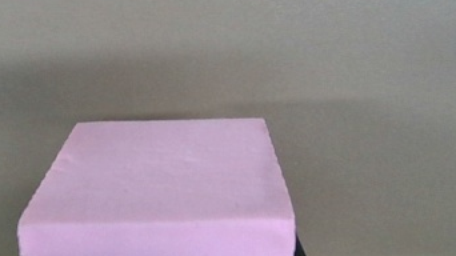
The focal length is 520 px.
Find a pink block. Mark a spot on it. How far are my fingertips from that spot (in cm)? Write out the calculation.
Where the fingertips would meet: at (169, 239), depth ≈ 16.4 cm
Pink block: at (156, 226), depth ≈ 11.0 cm
Ahead = object depth - fingertip depth = 11.0 - 16.4 = -5.4 cm
Right of the fingertips ≈ 0.1 cm
Down from the fingertips ≈ -2.3 cm
Distance = √(ahead² + right² + down²) = √((-5.4)² + 0.1² + (-2.3)²) = 5.9 cm
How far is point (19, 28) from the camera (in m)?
0.237
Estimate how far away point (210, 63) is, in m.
0.235
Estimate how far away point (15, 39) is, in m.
0.238
